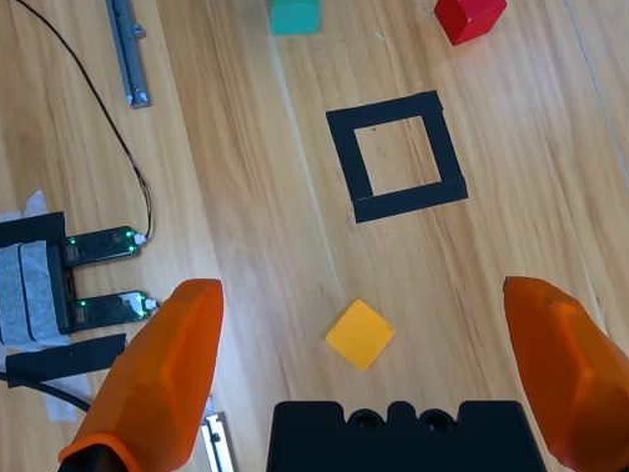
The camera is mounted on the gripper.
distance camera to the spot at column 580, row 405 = 10 cm
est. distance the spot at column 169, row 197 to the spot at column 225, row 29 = 16 cm
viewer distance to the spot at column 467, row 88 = 44 cm
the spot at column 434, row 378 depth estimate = 39 cm
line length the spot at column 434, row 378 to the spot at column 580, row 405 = 31 cm
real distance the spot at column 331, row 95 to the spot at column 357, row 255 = 14 cm
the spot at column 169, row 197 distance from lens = 41 cm
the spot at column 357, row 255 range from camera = 41 cm
